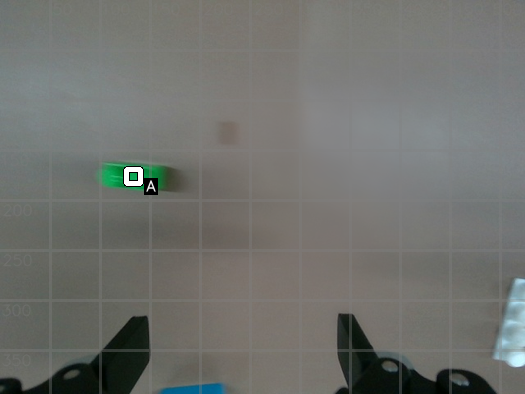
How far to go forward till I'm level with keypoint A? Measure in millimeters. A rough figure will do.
230 millimetres.

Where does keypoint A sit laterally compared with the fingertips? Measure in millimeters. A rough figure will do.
151 millimetres to the left.

